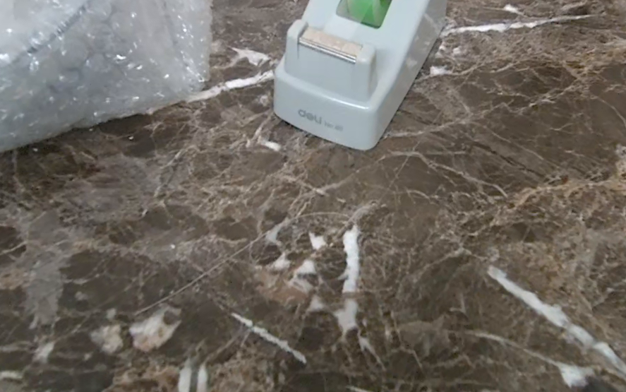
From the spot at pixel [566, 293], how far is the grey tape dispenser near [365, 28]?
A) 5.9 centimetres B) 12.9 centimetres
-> B) 12.9 centimetres
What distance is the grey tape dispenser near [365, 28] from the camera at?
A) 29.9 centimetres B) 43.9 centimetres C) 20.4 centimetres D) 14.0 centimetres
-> C) 20.4 centimetres
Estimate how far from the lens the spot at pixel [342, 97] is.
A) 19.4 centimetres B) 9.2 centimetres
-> A) 19.4 centimetres
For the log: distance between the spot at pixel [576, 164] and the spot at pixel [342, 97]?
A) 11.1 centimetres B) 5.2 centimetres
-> A) 11.1 centimetres
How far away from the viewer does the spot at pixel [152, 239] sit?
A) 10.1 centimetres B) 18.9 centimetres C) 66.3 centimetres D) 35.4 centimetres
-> B) 18.9 centimetres
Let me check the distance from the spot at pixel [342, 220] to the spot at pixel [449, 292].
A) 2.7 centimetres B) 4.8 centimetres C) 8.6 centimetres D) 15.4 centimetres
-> B) 4.8 centimetres
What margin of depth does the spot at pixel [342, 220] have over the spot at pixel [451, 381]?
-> 3.0 centimetres
